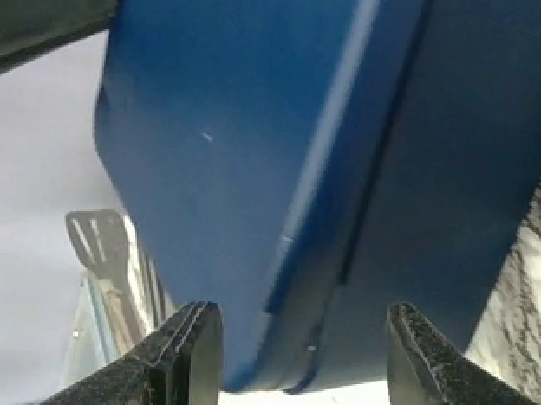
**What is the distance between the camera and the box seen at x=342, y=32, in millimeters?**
138 millimeters.

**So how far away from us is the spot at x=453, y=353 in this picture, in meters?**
0.10 meters.

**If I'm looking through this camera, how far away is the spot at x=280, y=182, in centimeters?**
16 centimeters.

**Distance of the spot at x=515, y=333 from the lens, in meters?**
0.18 meters.

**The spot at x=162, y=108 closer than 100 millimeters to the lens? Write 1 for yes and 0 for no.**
0

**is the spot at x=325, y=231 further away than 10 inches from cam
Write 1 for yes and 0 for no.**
0

